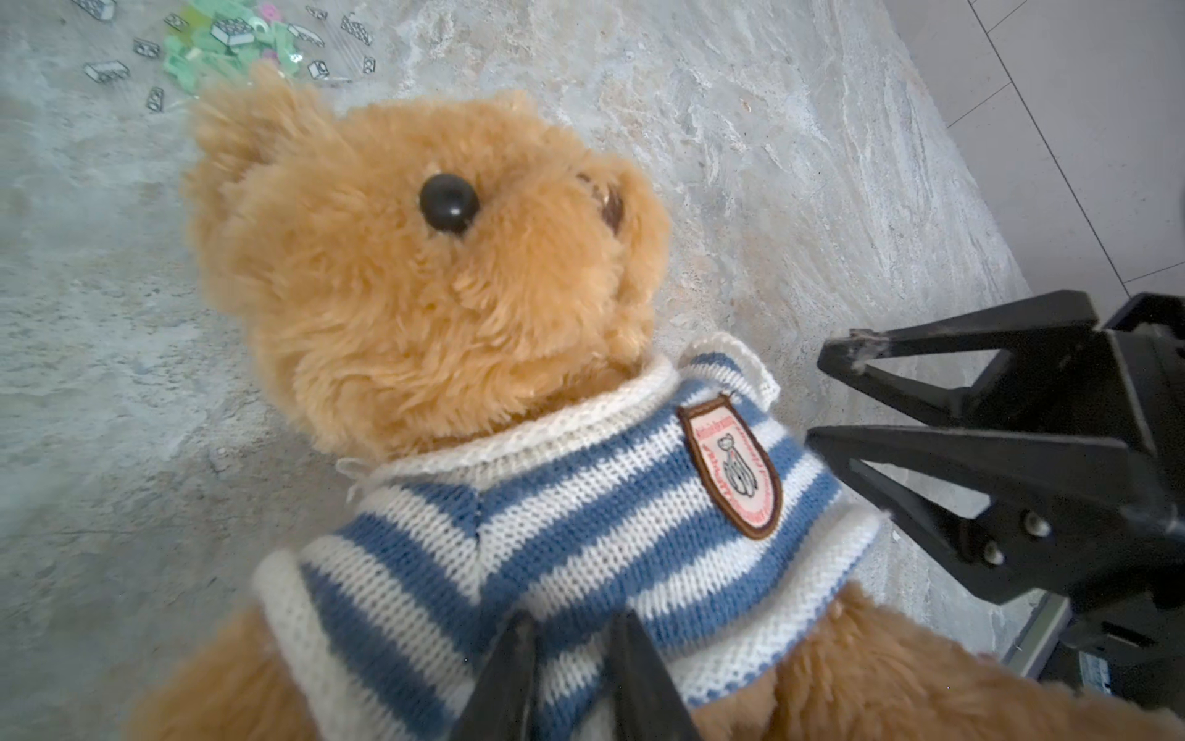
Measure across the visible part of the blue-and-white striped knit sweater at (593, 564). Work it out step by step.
Physical span ~ 14.1 cm
Opposite edges: (297, 683), (827, 471)
Span in pixels = sqrt((827 - 297)**2 + (683 - 471)**2) = 571 px
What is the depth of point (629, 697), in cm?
6.9
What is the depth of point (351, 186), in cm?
9.1
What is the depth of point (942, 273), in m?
0.376
